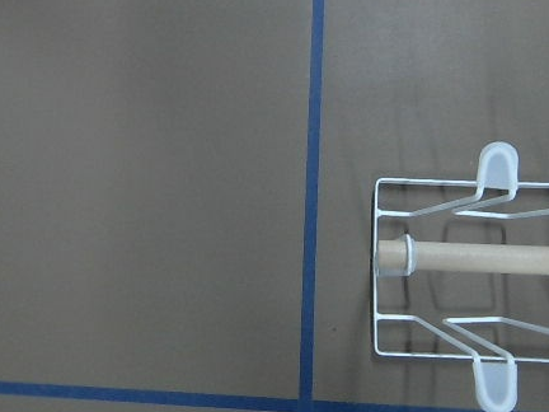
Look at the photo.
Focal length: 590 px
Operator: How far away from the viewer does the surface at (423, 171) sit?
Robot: About 46.8 cm.
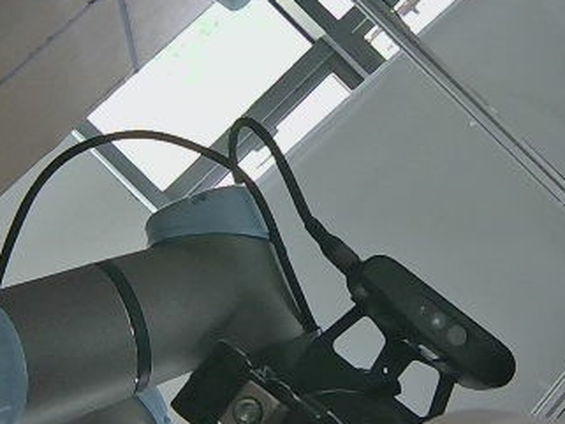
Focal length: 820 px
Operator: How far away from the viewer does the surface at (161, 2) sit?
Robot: About 119.4 cm.
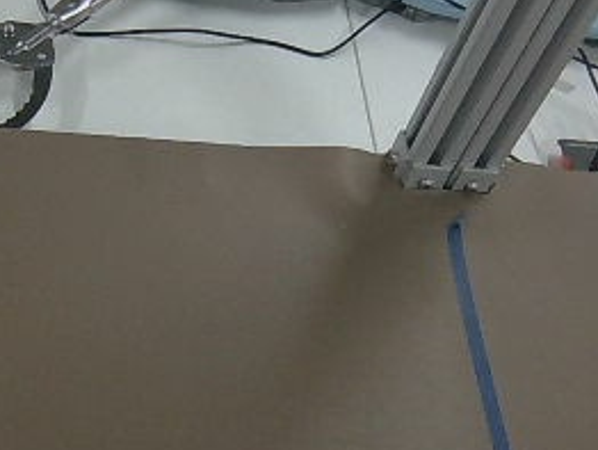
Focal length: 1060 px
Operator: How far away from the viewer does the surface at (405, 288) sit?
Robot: About 66.0 cm.
